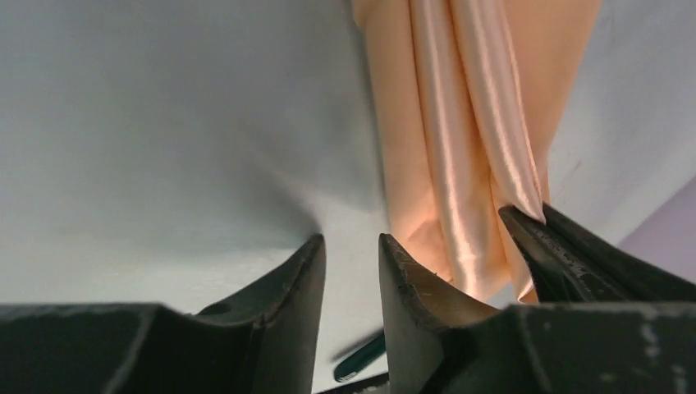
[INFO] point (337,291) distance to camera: 19.5 centimeters.
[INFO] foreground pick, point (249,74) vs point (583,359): Point (583,359).
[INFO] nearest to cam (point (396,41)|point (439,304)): Point (439,304).
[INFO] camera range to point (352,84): 11.0 centimeters.
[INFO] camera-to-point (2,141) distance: 7.2 centimeters.
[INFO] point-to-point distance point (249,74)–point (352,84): 3.3 centimeters.
